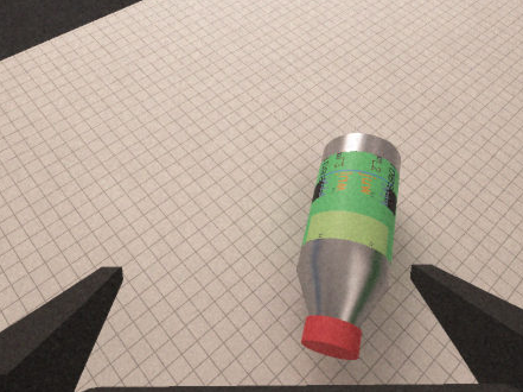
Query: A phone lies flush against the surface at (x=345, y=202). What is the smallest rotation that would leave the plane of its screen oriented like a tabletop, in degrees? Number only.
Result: 22
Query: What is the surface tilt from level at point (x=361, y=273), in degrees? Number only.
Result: 28
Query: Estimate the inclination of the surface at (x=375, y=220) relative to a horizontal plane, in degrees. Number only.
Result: 19
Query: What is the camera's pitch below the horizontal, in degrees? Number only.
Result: 60
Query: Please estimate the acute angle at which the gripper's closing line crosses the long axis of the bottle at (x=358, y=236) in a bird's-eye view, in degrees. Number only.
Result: 73
